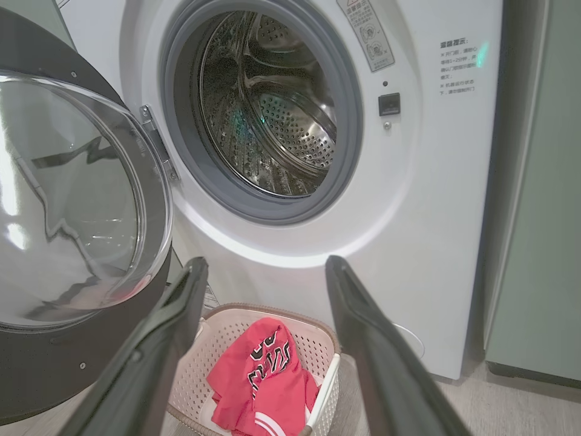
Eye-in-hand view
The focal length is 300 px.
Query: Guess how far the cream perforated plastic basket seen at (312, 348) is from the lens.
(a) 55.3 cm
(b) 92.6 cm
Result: a
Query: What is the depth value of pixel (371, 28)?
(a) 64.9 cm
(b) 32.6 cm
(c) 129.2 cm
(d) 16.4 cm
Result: b
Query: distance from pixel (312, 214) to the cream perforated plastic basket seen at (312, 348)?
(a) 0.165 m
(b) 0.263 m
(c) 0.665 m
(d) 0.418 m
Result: b
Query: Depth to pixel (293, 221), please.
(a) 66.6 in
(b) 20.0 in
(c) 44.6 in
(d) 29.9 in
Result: b
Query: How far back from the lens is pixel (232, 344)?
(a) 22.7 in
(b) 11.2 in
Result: a
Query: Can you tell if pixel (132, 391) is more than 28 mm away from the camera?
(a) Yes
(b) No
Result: a
